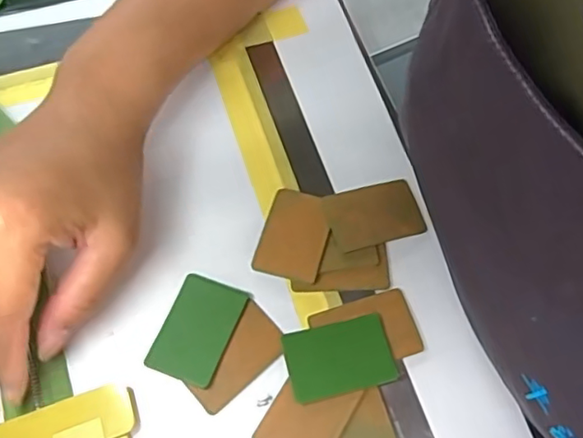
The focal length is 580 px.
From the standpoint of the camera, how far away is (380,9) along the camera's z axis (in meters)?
0.755

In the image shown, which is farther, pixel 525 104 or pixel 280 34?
pixel 280 34

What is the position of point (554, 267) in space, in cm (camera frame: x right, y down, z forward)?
(9.0, 1.7, 19.8)

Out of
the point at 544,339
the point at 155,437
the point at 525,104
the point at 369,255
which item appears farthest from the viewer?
the point at 369,255

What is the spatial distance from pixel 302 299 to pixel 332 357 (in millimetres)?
35

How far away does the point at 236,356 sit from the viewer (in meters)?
0.292

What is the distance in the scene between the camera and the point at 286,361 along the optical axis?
28.9cm

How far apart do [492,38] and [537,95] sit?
0.025 m

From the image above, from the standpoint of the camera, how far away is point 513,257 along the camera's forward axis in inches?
8.36

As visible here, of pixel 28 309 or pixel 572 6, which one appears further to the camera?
pixel 28 309

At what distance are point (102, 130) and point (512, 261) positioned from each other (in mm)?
196

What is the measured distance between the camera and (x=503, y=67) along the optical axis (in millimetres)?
186

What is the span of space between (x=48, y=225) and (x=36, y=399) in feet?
0.303

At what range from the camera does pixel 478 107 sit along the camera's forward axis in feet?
0.671

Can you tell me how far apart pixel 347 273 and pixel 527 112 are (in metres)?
0.146

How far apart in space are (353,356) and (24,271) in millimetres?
155

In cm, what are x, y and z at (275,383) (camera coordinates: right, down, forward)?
(-0.8, 8.0, 28.6)

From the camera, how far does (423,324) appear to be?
0.298 meters

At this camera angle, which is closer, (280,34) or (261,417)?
(261,417)

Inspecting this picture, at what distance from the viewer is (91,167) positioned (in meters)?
0.272

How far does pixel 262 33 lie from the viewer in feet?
1.241

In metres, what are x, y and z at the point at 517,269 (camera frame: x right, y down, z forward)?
(0.083, 0.019, 0.213)

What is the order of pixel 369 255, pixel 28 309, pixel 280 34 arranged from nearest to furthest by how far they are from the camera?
pixel 28 309 < pixel 369 255 < pixel 280 34
